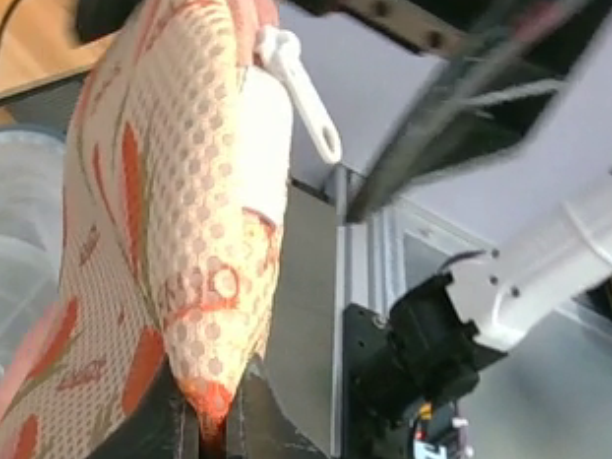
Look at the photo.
distant one of the spot at (437, 333), the spot at (443, 231): the spot at (443, 231)
viewer distance to the spot at (140, 432): 98 millimeters
the spot at (22, 410) z-depth: 156 millimeters
the spot at (172, 8)-the spot at (422, 318) closer to camera: the spot at (172, 8)
depth at the spot at (189, 44): 124 millimeters
